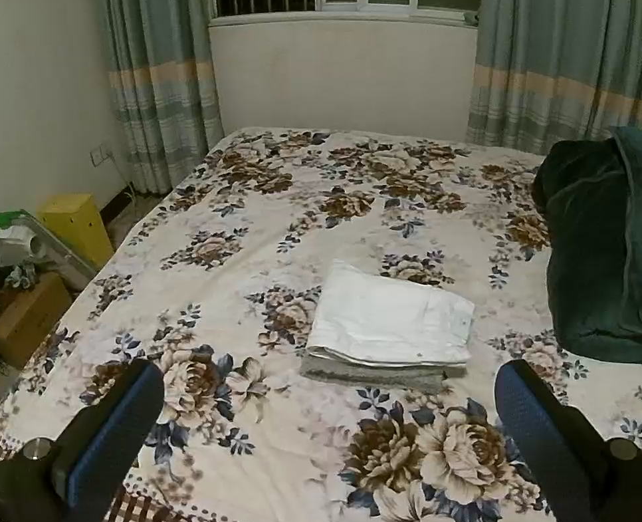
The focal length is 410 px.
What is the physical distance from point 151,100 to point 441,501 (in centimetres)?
217.1

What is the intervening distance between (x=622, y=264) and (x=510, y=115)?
3.553ft

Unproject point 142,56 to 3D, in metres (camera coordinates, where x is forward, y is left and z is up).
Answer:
(1.806, 0.946, 1.065)

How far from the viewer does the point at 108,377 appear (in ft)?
2.571

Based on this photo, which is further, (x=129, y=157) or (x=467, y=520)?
(x=129, y=157)

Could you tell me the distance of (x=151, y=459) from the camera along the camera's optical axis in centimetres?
64.1

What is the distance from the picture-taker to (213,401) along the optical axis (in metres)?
0.745

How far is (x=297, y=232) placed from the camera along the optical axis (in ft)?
3.823

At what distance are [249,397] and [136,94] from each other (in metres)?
1.862

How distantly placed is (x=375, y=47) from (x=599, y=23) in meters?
1.039

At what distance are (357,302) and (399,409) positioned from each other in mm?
225

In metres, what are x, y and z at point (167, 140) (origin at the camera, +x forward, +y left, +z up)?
(2.026, 0.829, 0.641)

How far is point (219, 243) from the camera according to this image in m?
1.135

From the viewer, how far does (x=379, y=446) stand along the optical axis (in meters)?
0.671

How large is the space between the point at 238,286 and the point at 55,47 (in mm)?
1647

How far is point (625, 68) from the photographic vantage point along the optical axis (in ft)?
4.202

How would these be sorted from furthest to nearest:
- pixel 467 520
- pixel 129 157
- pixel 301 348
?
pixel 129 157 > pixel 301 348 > pixel 467 520

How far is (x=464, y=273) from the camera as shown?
3.316 feet

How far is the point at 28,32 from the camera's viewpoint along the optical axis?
1.305m

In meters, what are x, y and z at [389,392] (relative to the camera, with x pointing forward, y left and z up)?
(0.759, -0.133, -0.257)

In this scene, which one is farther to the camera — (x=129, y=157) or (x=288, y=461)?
(x=129, y=157)

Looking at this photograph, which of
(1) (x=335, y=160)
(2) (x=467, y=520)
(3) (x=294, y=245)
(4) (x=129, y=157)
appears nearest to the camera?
(2) (x=467, y=520)
